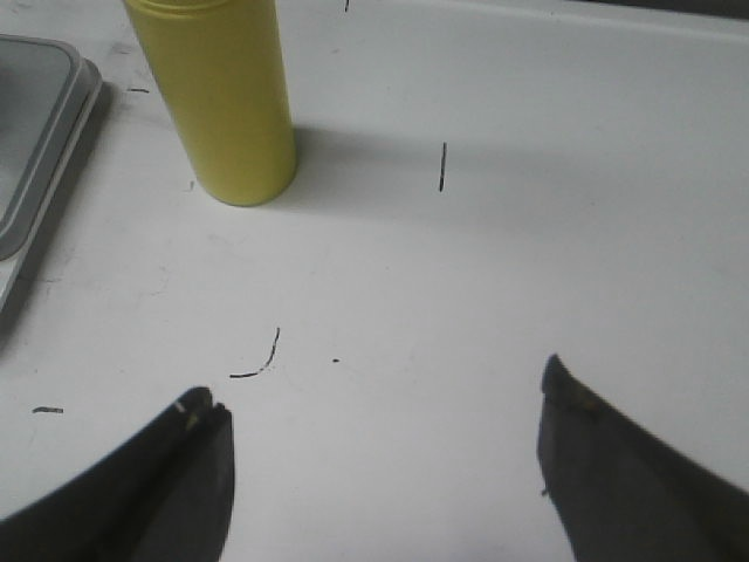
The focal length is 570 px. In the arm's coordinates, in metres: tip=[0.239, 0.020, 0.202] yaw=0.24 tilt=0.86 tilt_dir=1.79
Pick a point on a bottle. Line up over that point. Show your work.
Bottle: at (212, 52)
Spot straight below the gripper: (380, 517)
Gap right in the image ≈ -0.066 m
Gap up in the image ≈ 0.168 m
Image right, in the arm's axes = (cos(yaw), sin(yaw)) = (cos(0.24), sin(0.24)) = (0.971, 0.238)
Image up, in the arm's axes = (-sin(yaw), cos(yaw)) = (-0.238, 0.971)
Move = gap right · image right + gap up · image up = -0.066 · (0.971, 0.238) + 0.168 · (-0.238, 0.971) = (-0.104, 0.147) m
Target = tip + move = (0.239, 0.020) + (-0.104, 0.147) = (0.135, 0.167) m
Distance to move = √((-0.104)² + 0.147²) = 0.180 m
Already lined up (within 0.02 m)? 0.180 ≥ 0.02, so no
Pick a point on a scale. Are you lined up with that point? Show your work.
Scale: at (50, 87)
Spot straight below the gripper: (380, 517)
Gap right in the image ≈ -0.187 m
Gap up in the image ≈ 0.230 m
Image right, in the arm's axes = (cos(yaw), sin(yaw)) = (cos(0.24), sin(0.24)) = (0.971, 0.238)
Image up, in the arm's axes = (-sin(yaw), cos(yaw)) = (-0.238, 0.971)
Move = gap right · image right + gap up · image up = -0.187 · (0.971, 0.238) + 0.230 · (-0.238, 0.971) = (-0.236, 0.179) m
Target = tip + move = (0.239, 0.020) + (-0.236, 0.179) = (0.003, 0.199) m
Distance to move = √((-0.236)² + 0.179²) = 0.296 m
Lined up (within 0.02 m)? 0.296 ≥ 0.02, so no
